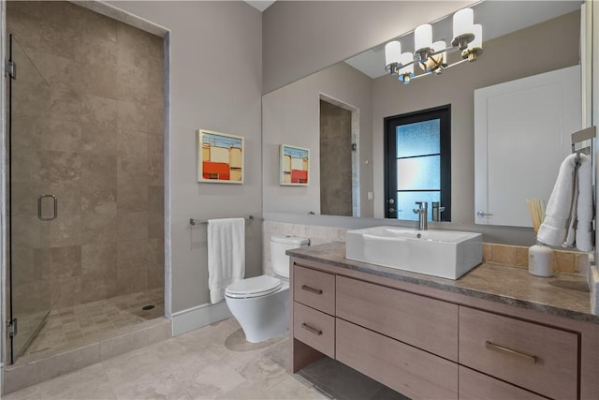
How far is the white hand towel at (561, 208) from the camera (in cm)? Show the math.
Edge pixels: (579, 153), (579, 250)
Actual size ≈ 34.2 cm
Size in the image = 250 − 153 = 97 px
Focal length ≈ 280 px
Distance = focal length × actual size ÷ size in the image = 280 × 34.2 ÷ 97 = 98.7 cm
